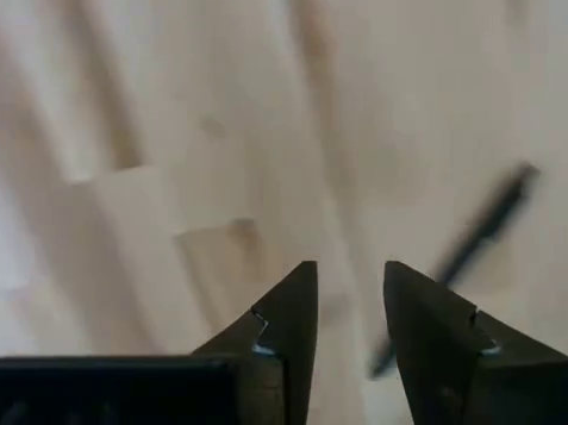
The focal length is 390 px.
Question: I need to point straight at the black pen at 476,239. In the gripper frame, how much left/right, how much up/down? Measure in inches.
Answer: right: 3.1 inches and down: 1.4 inches

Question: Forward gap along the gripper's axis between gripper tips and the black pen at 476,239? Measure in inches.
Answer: 4.3 inches

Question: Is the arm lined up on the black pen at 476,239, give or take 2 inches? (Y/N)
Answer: N

